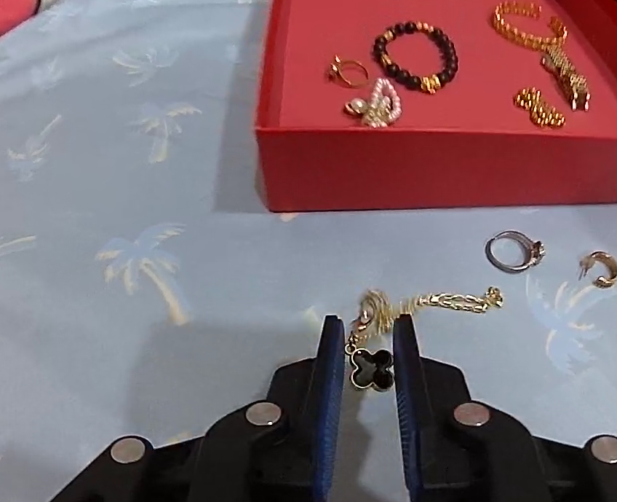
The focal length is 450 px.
The picture puts the black clover pendant near (371, 371) at a depth of 12.1 centimeters.
Depth-wise, of the blue sheet near (76, 175) and the red box near (484, 175), the nearer is the red box.
From the lens, the spot at pixel (202, 205) is about 19.7 centimeters away.
Between the spot at pixel (156, 252) and the spot at pixel (209, 84), the more distant from the lens is the spot at pixel (209, 84).
